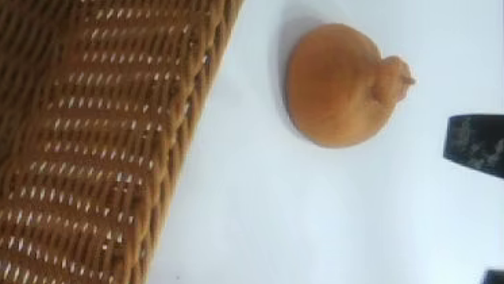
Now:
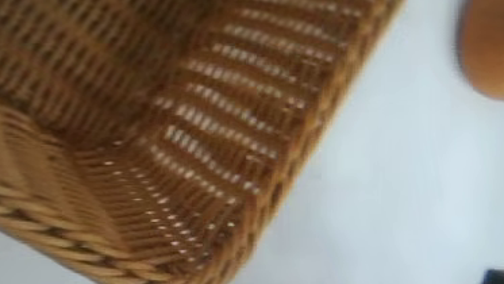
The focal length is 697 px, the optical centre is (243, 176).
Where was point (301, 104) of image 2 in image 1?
[120, 237]
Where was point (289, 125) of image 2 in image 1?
[110, 264]
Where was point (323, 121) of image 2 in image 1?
[146, 249]
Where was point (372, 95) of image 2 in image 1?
[215, 179]
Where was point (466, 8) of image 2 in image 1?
[288, 70]
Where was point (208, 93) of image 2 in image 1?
[22, 245]
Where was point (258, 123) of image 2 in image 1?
[79, 268]
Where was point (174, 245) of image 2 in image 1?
out of view
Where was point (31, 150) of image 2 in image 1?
out of view
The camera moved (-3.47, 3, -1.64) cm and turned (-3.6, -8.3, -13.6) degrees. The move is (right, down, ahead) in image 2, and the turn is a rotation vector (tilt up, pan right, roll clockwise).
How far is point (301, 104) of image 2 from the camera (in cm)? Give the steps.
In image 1: (120, 237)
Lens distortion: small
Without the rotation = (120, 237) rotated by (3.6, 8.3, 13.6) degrees = (216, 175)
Disparity in x = 216 − 301 = -85 px
Pixels from centre = 216 − 243 = -27 px
Depth = (focal length × move right − pixels from centre × move ahead) ÷ disparity = (697 × (-3.47) − (-27) × (-1.64)) ÷ (-85) = (-2418.59 − 44.28) ÷ (-85) = -2462.87 ÷ (-85) = 29.0 cm
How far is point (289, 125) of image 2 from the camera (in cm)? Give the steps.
In image 1: (110, 264)
Lens distortion: small
Without the rotation = (110, 264) rotated by (3.6, 8.3, 13.6) degrees = (201, 198)
Disparity in x = 201 − 289 = -88 px
Pixels from centre = 201 − 243 = -42 px
Depth = (focal length × move right − pixels from centre × move ahead) ÷ disparity = (697 × (-3.47) − (-42) × (-1.64)) ÷ (-88) = (-2418.59 − 68.88) ÷ (-88) = -2487.47 ÷ (-88) = 28.3 cm
